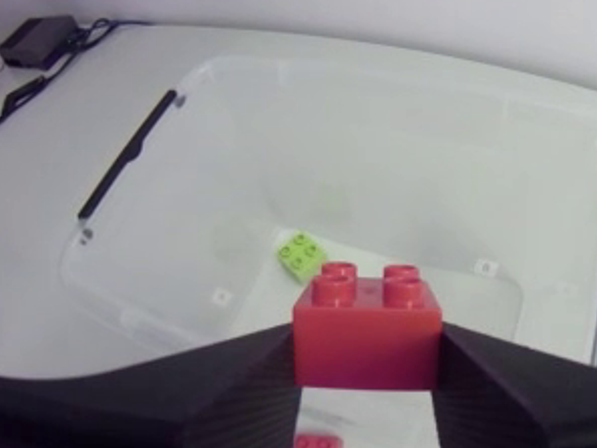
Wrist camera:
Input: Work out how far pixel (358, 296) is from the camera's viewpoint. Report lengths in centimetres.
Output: 10.4 centimeters.
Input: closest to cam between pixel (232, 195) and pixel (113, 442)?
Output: Pixel (113, 442).
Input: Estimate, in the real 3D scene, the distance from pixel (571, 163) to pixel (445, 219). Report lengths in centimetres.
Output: 11.1 centimeters.
